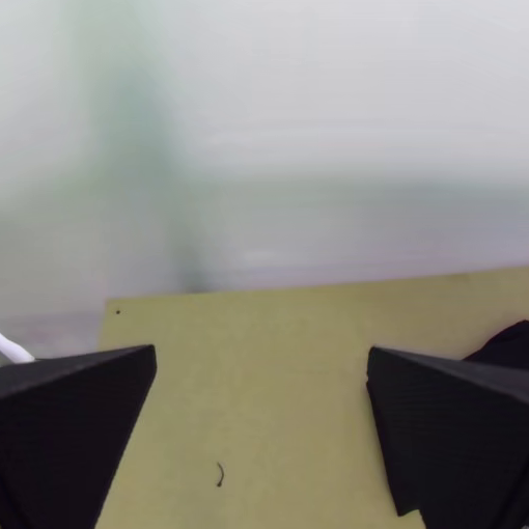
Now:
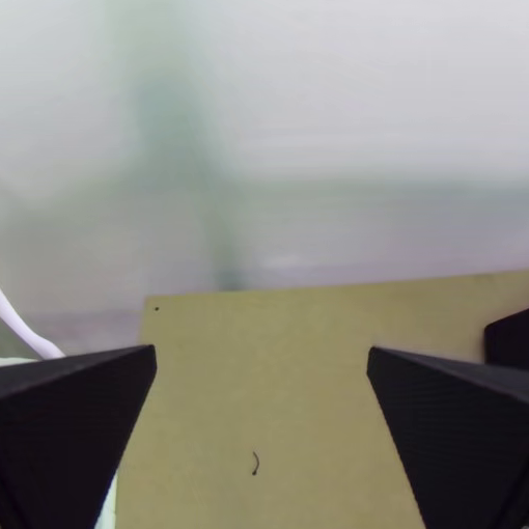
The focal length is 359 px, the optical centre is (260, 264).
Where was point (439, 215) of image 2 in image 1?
[413, 213]
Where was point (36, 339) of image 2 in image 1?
[5, 342]
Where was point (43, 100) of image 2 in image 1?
[1, 95]
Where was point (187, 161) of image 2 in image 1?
[148, 157]
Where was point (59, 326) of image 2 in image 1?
[25, 329]
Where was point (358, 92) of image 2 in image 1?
[328, 85]
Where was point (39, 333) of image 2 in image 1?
[8, 336]
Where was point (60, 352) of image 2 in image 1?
[30, 355]
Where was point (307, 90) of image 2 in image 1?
[274, 82]
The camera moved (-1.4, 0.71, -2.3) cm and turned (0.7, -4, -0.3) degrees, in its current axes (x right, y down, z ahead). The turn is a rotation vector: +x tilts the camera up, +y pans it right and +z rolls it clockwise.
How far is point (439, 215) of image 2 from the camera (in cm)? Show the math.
In image 1: (413, 213)
Lens distortion: too large to triangulate
Depth by eye ≈ 57.4 cm
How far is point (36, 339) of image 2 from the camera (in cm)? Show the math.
In image 1: (5, 342)
Lens distortion: too large to triangulate
Depth by eye ≈ 78.2 cm
